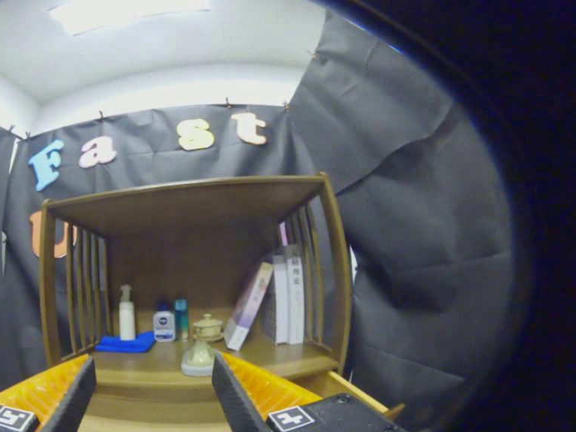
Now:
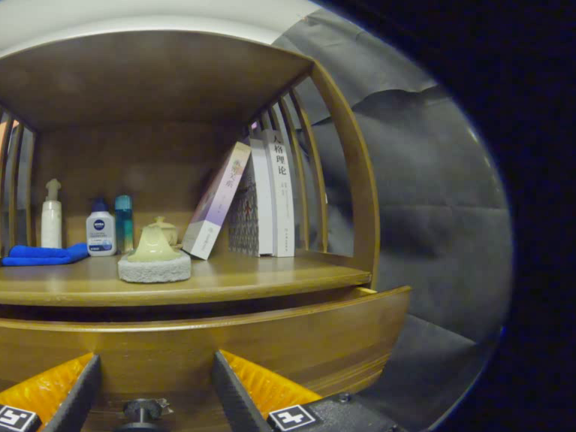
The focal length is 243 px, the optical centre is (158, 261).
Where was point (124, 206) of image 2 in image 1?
[181, 308]
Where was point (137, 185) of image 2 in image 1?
[190, 286]
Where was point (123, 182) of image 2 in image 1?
[179, 285]
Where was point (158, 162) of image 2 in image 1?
[206, 267]
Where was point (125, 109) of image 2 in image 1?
[177, 225]
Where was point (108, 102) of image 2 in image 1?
[163, 223]
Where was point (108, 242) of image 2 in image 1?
[170, 333]
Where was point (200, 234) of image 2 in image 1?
[235, 334]
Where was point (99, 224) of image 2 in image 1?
[163, 320]
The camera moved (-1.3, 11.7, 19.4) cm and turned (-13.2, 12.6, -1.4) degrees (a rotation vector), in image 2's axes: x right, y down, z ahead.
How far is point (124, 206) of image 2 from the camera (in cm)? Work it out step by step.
Same point in image 1: (181, 308)
Lens distortion: too large to triangulate
Depth: about 48.8 cm
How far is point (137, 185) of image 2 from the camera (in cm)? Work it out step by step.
Same point in image 1: (190, 286)
Lens distortion: too large to triangulate
Depth: about 52.0 cm
